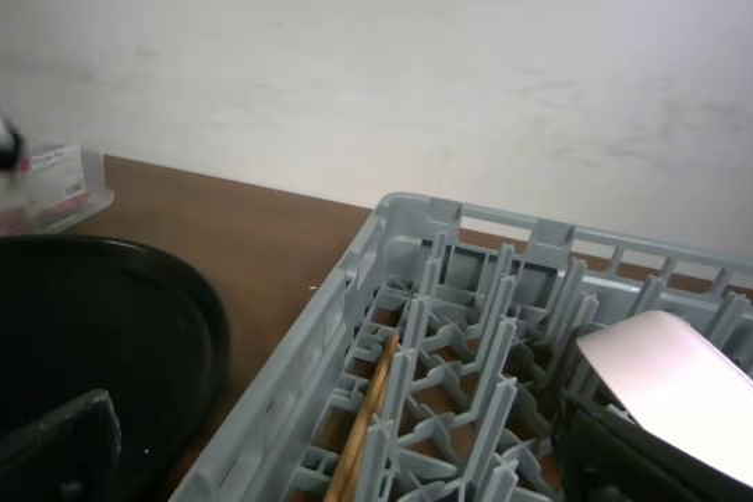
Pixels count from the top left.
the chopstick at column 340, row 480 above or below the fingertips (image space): below
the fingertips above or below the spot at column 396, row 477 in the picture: above
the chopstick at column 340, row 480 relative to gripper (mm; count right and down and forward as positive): (6, 147, 101)
